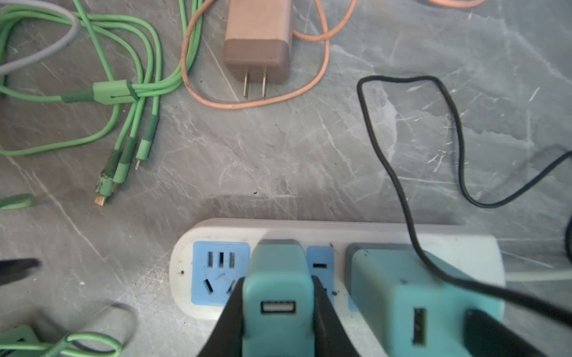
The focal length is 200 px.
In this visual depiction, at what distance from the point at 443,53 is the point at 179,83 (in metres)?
0.20

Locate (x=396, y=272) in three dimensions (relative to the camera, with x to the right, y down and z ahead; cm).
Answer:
(4.6, 3.6, 7.9)

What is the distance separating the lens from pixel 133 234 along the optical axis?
5.81 inches

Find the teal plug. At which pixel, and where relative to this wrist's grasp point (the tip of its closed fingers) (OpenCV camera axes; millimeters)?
[278, 324], offset (-1, -1, -24)

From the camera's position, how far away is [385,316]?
0.07m

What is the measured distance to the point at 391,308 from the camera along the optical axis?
0.229 ft

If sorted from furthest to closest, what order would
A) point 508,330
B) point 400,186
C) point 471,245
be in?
point 400,186, point 471,245, point 508,330

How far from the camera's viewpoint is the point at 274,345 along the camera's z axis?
7.1 cm

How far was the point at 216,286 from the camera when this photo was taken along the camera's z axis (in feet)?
0.38

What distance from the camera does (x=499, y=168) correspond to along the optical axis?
5.66 inches

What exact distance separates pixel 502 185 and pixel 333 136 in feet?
0.41

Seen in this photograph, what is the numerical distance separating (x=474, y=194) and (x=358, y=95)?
106mm

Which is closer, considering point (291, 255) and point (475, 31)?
point (291, 255)

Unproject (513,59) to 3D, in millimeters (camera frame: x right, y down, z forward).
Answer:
(173, -79, 148)

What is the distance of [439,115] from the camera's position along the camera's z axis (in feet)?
0.48

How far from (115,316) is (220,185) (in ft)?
0.38

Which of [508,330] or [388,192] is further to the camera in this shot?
[388,192]

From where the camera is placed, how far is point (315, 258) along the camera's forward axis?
0.12m
